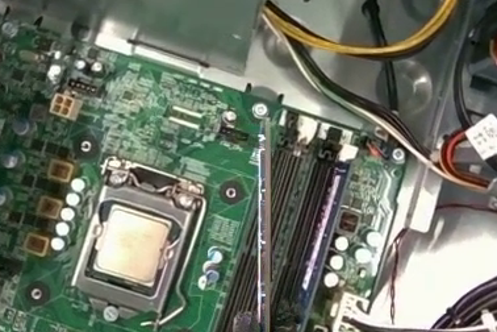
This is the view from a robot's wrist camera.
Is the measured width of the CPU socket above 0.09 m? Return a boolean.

False

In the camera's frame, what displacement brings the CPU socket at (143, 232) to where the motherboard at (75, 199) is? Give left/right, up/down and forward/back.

Left by 0.032 m, up by 0.016 m and back by 0.001 m

